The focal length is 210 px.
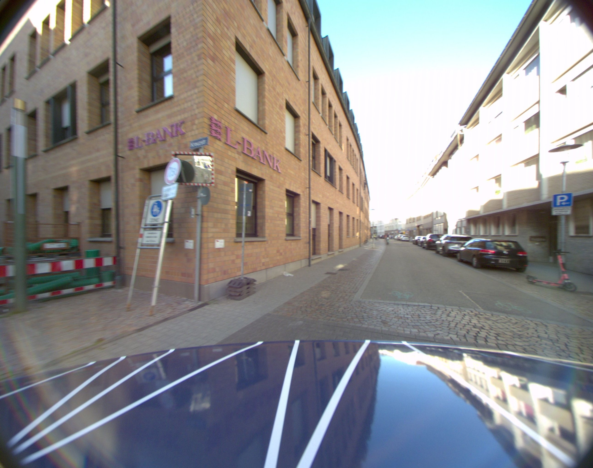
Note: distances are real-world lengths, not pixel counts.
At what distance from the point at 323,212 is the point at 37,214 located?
14370 mm

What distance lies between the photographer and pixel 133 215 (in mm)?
6009

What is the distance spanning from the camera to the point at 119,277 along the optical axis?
6.30m

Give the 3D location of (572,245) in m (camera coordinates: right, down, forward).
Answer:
(12.05, 0.41, 9.13)

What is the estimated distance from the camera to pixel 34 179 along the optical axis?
9260mm

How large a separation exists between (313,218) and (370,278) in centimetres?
547

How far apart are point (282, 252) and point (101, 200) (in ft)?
22.0

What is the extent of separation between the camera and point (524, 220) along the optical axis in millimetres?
12516

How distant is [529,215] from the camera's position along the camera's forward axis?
12.2 metres

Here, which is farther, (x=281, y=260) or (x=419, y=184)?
(x=419, y=184)

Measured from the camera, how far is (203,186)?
15.1 ft

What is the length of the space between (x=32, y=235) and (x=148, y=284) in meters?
9.65

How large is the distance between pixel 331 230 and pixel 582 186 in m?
11.4

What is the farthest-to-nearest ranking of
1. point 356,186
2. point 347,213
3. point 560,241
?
point 356,186, point 347,213, point 560,241

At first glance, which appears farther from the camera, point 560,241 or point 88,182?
point 560,241

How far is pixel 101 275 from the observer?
6.79 m

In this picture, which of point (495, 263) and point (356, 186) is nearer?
point (495, 263)

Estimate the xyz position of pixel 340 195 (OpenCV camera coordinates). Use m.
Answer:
(3.51, -3.32, 17.06)

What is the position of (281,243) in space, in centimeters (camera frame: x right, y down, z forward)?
(-65, 28, 825)

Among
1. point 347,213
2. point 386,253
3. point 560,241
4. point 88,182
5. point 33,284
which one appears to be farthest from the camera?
point 347,213

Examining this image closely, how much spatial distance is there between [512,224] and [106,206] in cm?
2423

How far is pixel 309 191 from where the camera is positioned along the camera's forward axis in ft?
35.4

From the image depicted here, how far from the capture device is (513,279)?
806 centimetres
